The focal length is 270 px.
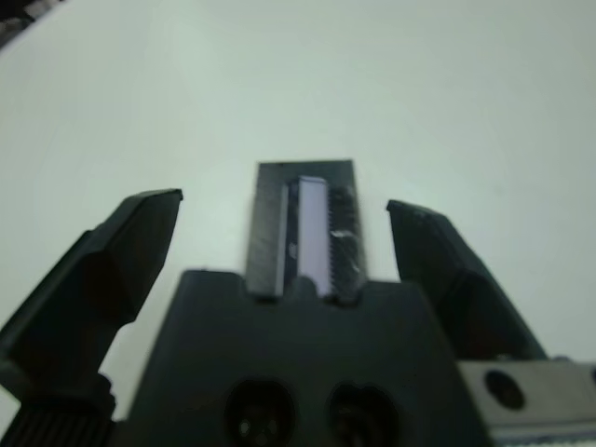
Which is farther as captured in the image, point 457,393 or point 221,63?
point 221,63

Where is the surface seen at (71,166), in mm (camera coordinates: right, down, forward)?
(-166, -46, 215)

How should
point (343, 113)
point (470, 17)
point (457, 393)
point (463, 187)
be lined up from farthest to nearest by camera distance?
point (470, 17)
point (343, 113)
point (463, 187)
point (457, 393)

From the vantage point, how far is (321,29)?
28.3 cm

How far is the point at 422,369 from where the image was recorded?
44 millimetres

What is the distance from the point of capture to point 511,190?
6.44 inches

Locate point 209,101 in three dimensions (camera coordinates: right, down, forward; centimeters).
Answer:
(-6.3, -10.8, 24.0)

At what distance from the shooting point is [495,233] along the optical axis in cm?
14.9

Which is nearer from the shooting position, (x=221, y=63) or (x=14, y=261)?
(x=14, y=261)

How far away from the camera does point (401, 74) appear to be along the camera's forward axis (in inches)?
9.17

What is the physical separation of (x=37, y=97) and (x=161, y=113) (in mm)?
152

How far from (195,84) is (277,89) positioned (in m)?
0.08

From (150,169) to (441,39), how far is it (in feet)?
0.94

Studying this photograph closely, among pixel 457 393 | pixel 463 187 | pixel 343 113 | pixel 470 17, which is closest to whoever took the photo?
pixel 457 393

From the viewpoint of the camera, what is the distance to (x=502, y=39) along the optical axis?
9.66 inches

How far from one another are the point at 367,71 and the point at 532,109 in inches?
5.00

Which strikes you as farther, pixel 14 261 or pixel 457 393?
pixel 14 261

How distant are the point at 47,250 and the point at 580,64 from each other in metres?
0.44

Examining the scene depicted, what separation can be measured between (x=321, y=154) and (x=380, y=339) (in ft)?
0.53

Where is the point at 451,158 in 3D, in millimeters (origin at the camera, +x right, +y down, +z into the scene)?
(111, -43, 180)

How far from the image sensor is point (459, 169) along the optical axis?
0.17 meters

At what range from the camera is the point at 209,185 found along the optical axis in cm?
19.0

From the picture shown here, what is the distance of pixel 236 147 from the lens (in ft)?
0.68
